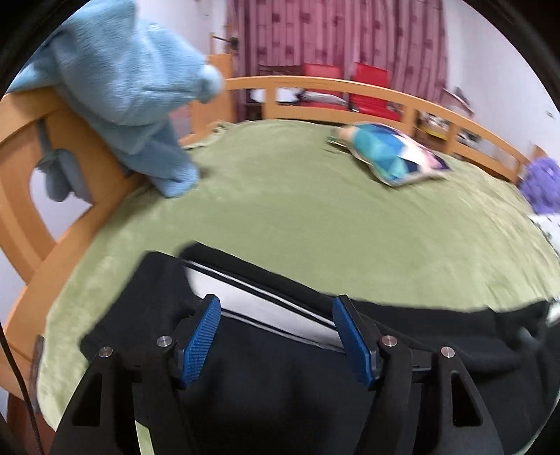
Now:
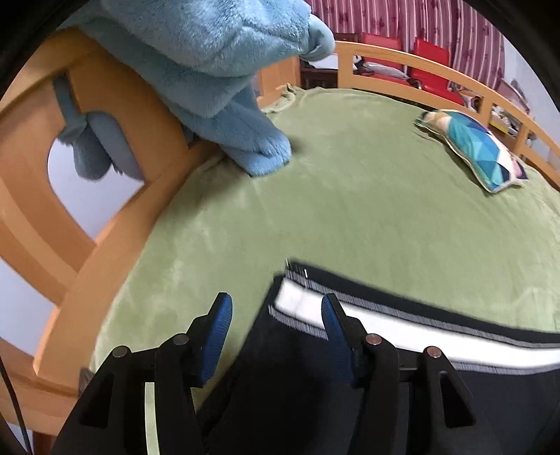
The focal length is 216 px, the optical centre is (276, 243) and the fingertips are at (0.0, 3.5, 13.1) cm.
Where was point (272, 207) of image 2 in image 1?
[174, 217]
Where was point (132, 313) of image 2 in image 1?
[74, 289]
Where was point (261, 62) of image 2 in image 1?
[161, 112]
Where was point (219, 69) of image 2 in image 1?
[130, 123]
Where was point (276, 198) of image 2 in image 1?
[179, 211]
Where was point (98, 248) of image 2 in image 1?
[58, 246]
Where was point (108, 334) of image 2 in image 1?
[58, 305]
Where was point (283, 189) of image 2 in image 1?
[185, 205]
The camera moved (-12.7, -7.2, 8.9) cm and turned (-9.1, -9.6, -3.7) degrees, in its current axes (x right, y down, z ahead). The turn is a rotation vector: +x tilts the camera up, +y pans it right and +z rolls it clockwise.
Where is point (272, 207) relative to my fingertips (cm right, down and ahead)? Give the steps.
In image 1: (174, 217)
Lens distortion: too large to triangulate
Depth by eye: about 32.3 cm
Right of the camera = (x - centre x) * depth / focal length = (272 - 276) * 32.3 / 216 = -0.6 cm
Down from the camera = (y - centre y) * depth / focal length = (207 - 243) * 32.3 / 216 = -5.4 cm
Offset = (right, down, depth) - fingertips = (-0.6, -5.4, 32.3) - (0.0, 3.5, 13.1) = (-0.6, -8.9, 19.2) cm
Would the fingertips close on that exact spot? no
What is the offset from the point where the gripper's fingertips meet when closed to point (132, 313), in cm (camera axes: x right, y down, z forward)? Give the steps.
In image 1: (74, 289)
Lens distortion: noticeable, but triangulation still works here
Without the rotation = (74, 289) rotated by (9.1, 9.6, 3.7) degrees = (134, 240)
Shift in y = 240 - 313 = -73 px
Pixels from centre = 240 - 243 = -3 px
Depth = (focal length * move down - pixels from centre * move ahead) / shift = (216 * (-7.2) - (-3) * 8.9) / (-73) = (-1555.2 - (-26.7)) / (-73) = -1528.5 / (-73) = 20.9 cm
Right of the camera: about -17.6 cm
Down from the camera: about 8.5 cm
Offset = (right, down, depth) - fingertips = (-17.6, 8.5, 20.9) - (0.0, 3.5, 13.1) = (-17.6, 5.0, 7.8) cm
Would the fingertips close on that exact spot? no
